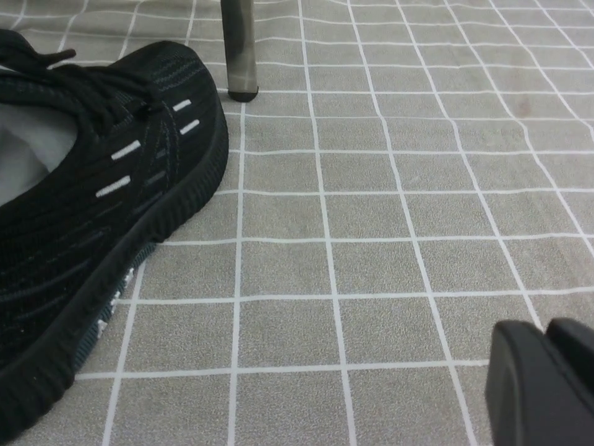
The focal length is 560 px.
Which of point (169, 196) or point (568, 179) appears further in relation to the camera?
point (568, 179)

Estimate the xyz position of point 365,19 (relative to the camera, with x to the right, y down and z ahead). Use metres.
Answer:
(0.063, -0.187, 0.517)

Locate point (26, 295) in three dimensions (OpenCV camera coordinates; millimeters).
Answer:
(-102, 27, 213)

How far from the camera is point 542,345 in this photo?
4.14 inches

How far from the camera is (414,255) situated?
301 mm

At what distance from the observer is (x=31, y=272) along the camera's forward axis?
0.699 ft

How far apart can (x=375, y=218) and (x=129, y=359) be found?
153 millimetres

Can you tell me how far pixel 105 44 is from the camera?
43.7 cm

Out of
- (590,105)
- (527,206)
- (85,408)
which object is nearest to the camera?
(85,408)

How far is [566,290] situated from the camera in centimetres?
28.4

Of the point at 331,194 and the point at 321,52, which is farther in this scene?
the point at 321,52

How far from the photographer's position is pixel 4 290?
0.21 m

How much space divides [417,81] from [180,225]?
0.758 ft

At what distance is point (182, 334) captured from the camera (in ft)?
0.85

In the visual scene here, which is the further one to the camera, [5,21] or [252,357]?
[5,21]

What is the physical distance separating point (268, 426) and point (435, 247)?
0.446 feet

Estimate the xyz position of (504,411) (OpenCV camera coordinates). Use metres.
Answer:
(0.033, 0.030, 0.090)

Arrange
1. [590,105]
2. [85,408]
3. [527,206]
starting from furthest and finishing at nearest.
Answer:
[590,105]
[527,206]
[85,408]

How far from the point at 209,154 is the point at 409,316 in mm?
140

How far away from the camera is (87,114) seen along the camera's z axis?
0.23m

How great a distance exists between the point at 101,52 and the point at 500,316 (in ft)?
1.12

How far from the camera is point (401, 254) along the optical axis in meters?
0.30

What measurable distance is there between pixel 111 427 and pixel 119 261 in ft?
0.23
